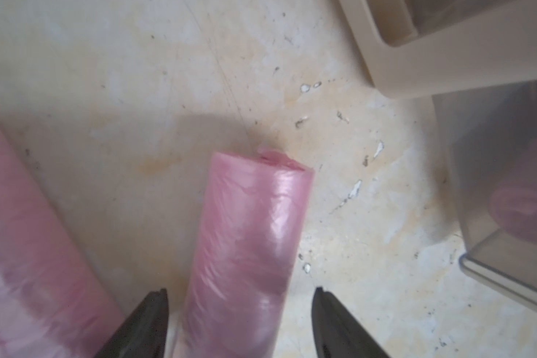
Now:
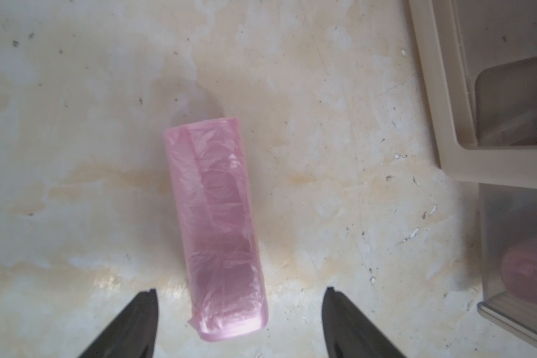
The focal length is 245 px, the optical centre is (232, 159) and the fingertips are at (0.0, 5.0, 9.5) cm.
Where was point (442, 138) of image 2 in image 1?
[362, 41]
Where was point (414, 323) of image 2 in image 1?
[378, 301]
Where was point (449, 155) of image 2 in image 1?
[376, 64]
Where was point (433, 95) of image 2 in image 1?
out of view
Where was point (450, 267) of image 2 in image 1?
[418, 218]
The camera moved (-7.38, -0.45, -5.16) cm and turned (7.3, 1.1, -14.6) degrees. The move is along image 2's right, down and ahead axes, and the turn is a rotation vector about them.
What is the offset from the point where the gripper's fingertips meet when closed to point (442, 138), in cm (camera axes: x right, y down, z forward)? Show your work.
In image 1: (362, 41)
Lens distortion: small
With the camera's turn undone = (362, 41) rotated by (-7.3, -1.1, 14.6) degrees = (371, 111)
Parallax in x = 371 - 442 = -71 px
Pixels from centre = 371 - 232 = 139 px
Depth = (focal length * move right - pixels from centre * move ahead) / parallax = (245 * (-7.38) - 139 * (-5.16)) / (-71) = (-1808.1 - (-717.24)) / (-71) = -1090.86 / (-71) = 15.4 cm
Right of the camera = (x - centre x) * depth / focal length = (442 - 232) * 15.4 / 245 = 13.2 cm
Down from the camera = (y - centre y) * depth / focal length = (138 - 159) * 15.4 / 245 = -1.3 cm
Offset = (right, down, depth) - fingertips = (13.2, -1.3, 15.4) - (0.0, 5.0, 9.5) = (13.2, -6.3, 5.9) cm
Between the fingers? no
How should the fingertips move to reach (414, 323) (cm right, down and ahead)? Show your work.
In image 1: (378, 301)
Lens distortion: small
With the camera's turn undone = (378, 301) rotated by (-7.3, -1.1, 14.6) degrees = (338, 380)
Parallax in x = 338 - 414 = -76 px
Pixels from centre = 338 - 232 = 106 px
Depth = (focal length * move right - pixels from centre * move ahead) / parallax = (245 * (-7.38) - 106 * (-5.16)) / (-76) = (-1808.1 - (-546.96)) / (-76) = -1261.14 / (-76) = 16.6 cm
Right of the camera ≈ 12.3 cm
Down from the camera ≈ 10.3 cm
Offset = (right, down, depth) - fingertips = (12.3, 10.3, 16.6) - (0.0, 5.0, 9.5) = (12.3, 5.3, 7.1) cm
Between the fingers? no
